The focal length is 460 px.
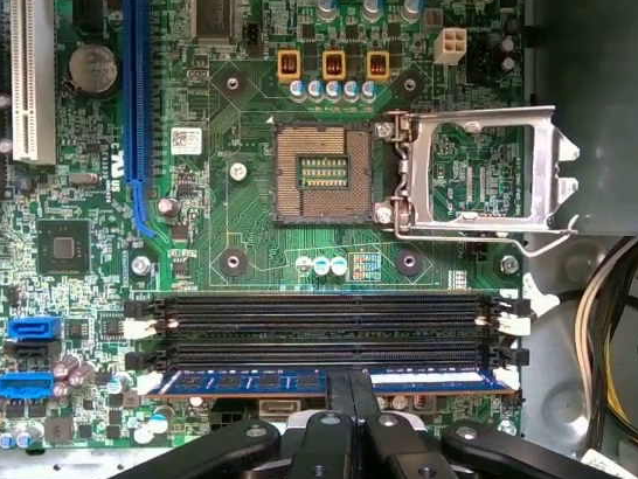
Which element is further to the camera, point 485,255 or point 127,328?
point 485,255

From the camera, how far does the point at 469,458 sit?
100 millimetres

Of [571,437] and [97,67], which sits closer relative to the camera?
[97,67]

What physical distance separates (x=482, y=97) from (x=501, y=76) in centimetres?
1.2

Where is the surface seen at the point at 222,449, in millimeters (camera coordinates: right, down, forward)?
(-21, 45, 99)

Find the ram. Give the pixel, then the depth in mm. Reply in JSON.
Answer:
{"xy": [247, 381], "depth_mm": 183}

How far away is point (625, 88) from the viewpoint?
0.489 feet

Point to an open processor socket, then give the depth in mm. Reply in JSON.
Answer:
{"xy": [321, 174], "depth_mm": 196}

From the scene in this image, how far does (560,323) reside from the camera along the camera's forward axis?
0.692 feet

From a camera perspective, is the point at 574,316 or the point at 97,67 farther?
the point at 574,316

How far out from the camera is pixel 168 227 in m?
0.196

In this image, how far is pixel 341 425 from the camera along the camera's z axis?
112 millimetres

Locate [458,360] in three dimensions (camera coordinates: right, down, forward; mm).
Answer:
(59, 51, 194)

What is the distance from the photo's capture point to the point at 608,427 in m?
0.203

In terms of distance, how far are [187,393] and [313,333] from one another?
0.055 m

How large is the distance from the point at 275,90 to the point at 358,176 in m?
0.051

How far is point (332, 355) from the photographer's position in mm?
193

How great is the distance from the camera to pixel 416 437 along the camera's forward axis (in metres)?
0.106

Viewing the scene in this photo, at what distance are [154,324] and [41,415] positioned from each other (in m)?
0.069
